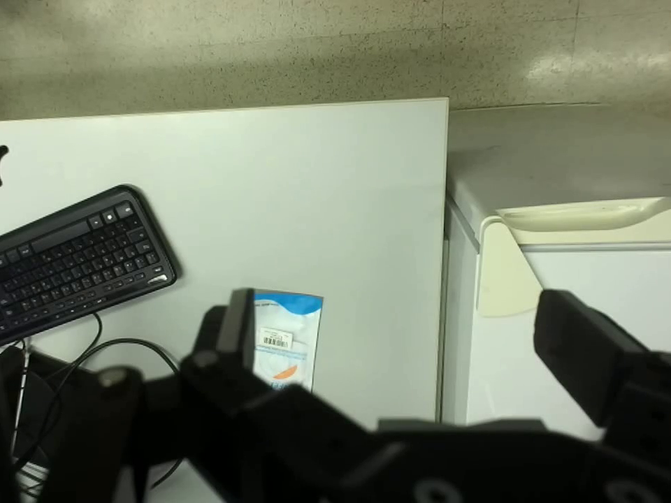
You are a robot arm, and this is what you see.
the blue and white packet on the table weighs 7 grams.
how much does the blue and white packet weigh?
the packet weighs 7 grams.
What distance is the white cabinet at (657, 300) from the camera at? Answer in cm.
59.2
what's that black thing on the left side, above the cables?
a keyboard
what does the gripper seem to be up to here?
maybe reaching for something on the table
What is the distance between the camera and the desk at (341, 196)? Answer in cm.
70.8
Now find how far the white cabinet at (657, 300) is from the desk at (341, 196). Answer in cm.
38.7
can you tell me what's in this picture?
a black gripper is held over a white tabletop with a black keyboard, some cables and a blue and white packet on it, next to a white appliance or cabinet.
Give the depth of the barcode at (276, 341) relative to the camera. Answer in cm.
79.7
